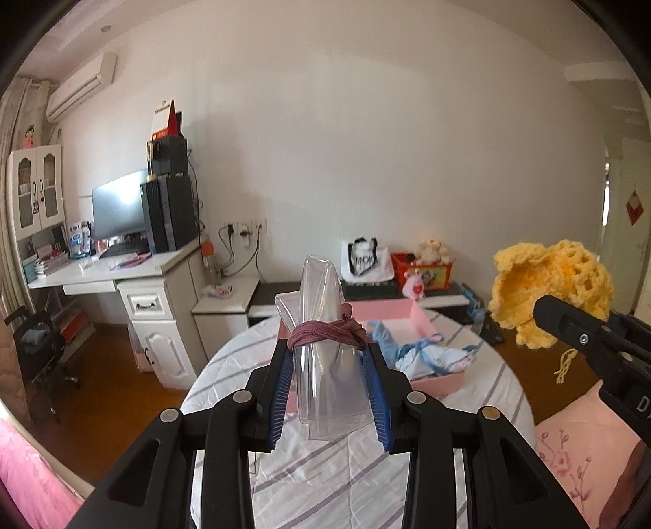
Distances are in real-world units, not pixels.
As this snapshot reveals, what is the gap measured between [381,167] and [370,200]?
0.640 ft

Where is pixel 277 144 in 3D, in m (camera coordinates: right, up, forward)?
(-0.250, 0.755, 1.157)

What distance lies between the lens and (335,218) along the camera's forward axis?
4.399 ft

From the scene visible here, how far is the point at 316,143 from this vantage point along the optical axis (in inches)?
45.95

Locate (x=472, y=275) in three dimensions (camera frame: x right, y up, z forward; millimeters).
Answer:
(984, 104, 1521)

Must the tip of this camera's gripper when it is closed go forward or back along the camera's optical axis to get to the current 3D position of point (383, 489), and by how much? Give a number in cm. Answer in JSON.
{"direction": "forward", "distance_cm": 7.8}

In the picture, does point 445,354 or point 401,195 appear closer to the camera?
point 445,354

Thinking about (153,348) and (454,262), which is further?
(454,262)

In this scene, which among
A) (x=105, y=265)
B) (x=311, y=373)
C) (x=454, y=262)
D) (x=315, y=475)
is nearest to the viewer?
(x=311, y=373)

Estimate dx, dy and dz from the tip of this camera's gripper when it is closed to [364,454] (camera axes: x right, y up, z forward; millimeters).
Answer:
(44, -149, 113)

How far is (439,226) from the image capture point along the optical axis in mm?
1377

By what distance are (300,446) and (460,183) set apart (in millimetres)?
1543

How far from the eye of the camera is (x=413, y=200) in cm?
131.4

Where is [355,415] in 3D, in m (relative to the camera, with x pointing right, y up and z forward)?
(0.014, -0.057, 0.108)

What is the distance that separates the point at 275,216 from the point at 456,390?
1228 mm

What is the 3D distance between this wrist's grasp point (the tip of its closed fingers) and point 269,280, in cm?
138.4

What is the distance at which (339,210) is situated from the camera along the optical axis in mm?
1324

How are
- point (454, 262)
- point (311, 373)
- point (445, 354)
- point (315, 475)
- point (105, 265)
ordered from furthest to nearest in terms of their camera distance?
point (454, 262) → point (105, 265) → point (445, 354) → point (315, 475) → point (311, 373)

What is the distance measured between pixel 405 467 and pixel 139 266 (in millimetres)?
1174

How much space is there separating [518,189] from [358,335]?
187.7 cm

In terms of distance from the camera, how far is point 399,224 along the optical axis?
1367 mm

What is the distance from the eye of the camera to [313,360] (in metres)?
0.11

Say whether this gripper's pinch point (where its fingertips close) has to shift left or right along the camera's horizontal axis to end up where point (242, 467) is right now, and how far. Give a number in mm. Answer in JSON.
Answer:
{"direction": "left", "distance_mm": 21}

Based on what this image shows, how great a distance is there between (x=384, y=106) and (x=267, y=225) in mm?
926

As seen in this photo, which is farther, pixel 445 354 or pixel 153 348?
pixel 153 348

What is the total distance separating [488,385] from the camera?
0.32 meters

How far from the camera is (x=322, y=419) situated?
0.11 meters
